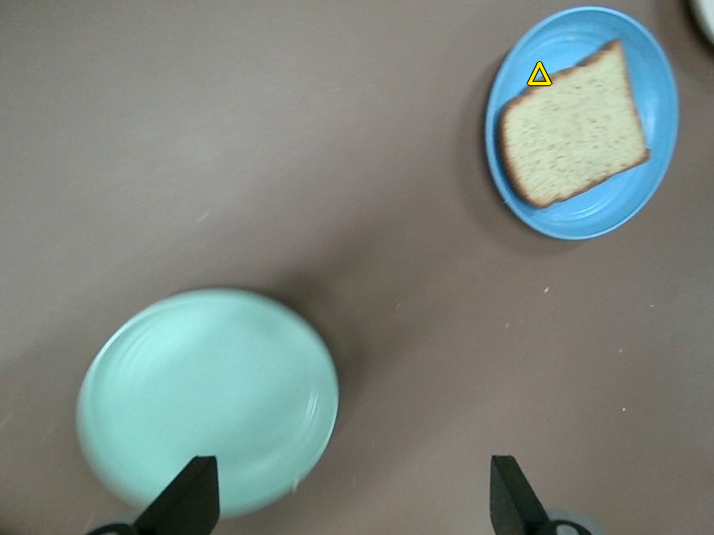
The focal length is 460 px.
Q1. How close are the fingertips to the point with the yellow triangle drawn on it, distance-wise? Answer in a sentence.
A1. Right now, the point with the yellow triangle drawn on it is 39.1 centimeters from the gripper tips.

